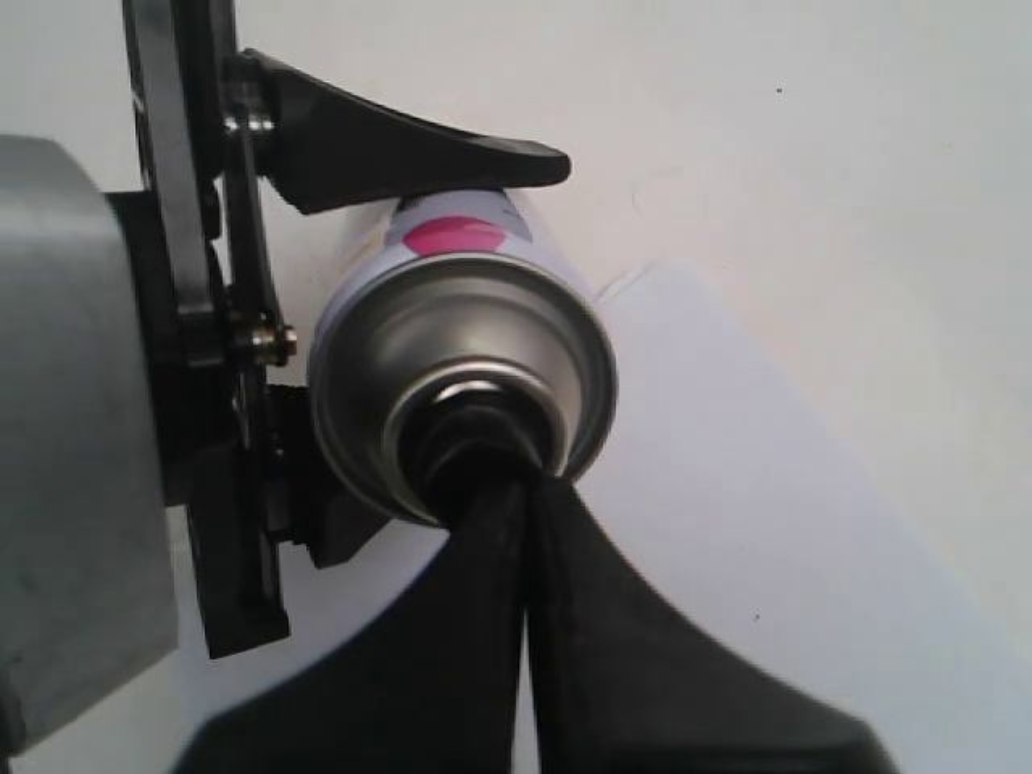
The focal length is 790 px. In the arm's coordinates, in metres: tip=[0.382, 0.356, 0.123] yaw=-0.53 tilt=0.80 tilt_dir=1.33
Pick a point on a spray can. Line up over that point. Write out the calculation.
Spray can: pixel (468, 353)
Where the gripper would land: (633, 641)
Error right in the image ~ -0.013 m
Error up in the image ~ 0.040 m
Image right, in the arm's axes = (cos(yaw), sin(yaw)) = (cos(-0.53), sin(-0.53)) = (0.863, -0.506)
Image up, in the arm's axes = (-sin(yaw), cos(yaw)) = (0.506, 0.863)
Move = error right * image right + error up * image up = -0.013 * (0.863, -0.506) + 0.040 * (0.506, 0.863) = (0.009, 0.041) m
Goal = tip + move = (0.382, 0.356) + (0.009, 0.041) = (0.391, 0.397) m
Distance to move = sqrt(0.009**2 + 0.041**2) = 0.042 m
Lined up before moving (within 0.02 m)? 0.042 >= 0.02, so no
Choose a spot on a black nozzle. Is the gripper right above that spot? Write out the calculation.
Black nozzle: pixel (458, 434)
Where the gripper would land: (633, 641)
Error right in the image ~ -0.013 m
Error up in the image ~ 0.024 m
Image right, in the arm's axes = (cos(yaw), sin(yaw)) = (cos(-0.53), sin(-0.53)) = (0.863, -0.506)
Image up, in the arm's axes = (-sin(yaw), cos(yaw)) = (0.506, 0.863)
Move = error right * image right + error up * image up = -0.013 * (0.863, -0.506) + 0.024 * (0.506, 0.863) = (0.001, 0.027) m
Goal = tip + move = (0.382, 0.356) + (0.001, 0.027) = (0.383, 0.383) m
Distance to move = sqrt(0.001**2 + 0.027**2) = 0.027 m
Lined up (within 0.02 m)? 0.027 >= 0.02, so no
